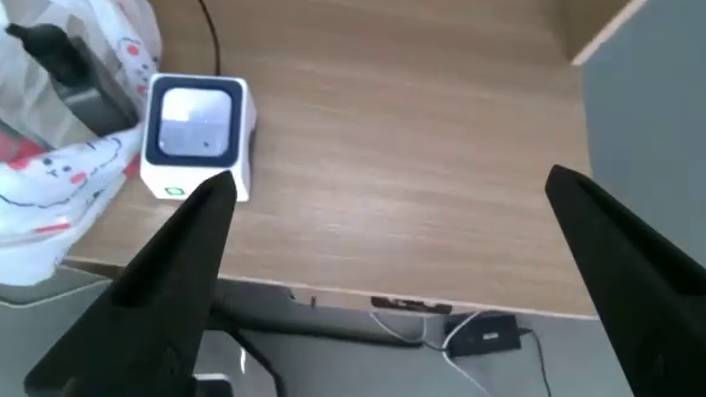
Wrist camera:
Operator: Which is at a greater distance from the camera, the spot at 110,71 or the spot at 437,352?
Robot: spot at 437,352
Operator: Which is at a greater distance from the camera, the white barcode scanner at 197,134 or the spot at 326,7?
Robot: spot at 326,7
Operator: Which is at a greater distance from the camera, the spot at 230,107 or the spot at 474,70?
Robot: spot at 474,70
